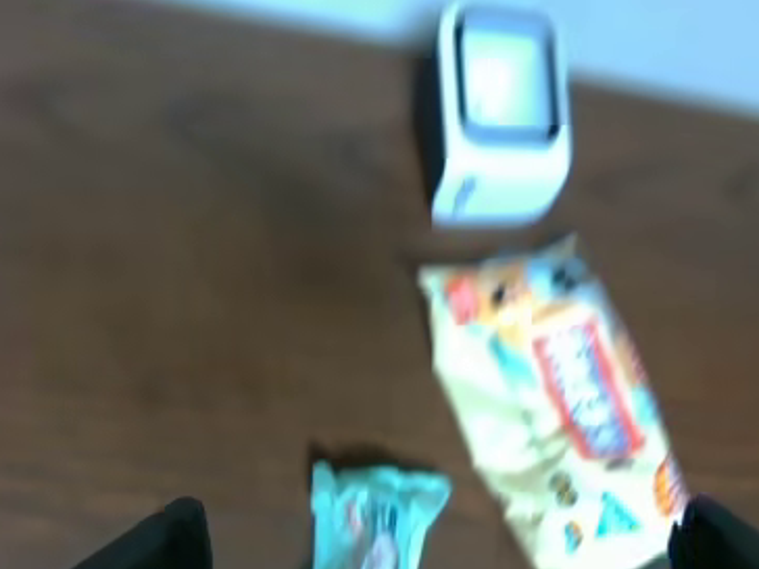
* **the yellow bag seen at (x=568, y=426) left or right of hand:** right
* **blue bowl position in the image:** Not in the image
* **the teal packet seen at (x=363, y=565) offset above or below gripper aim (wrist camera) (cm; use signs: + is down):** 18.7
